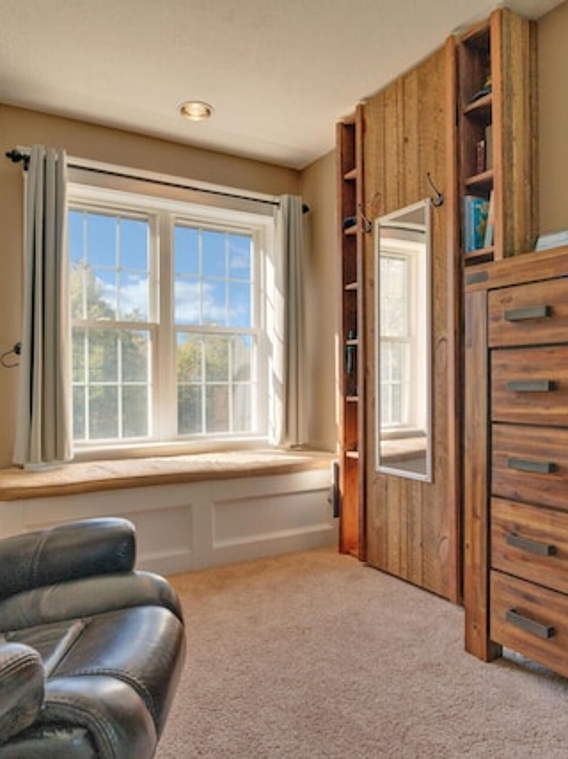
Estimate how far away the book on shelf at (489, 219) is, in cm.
224.4
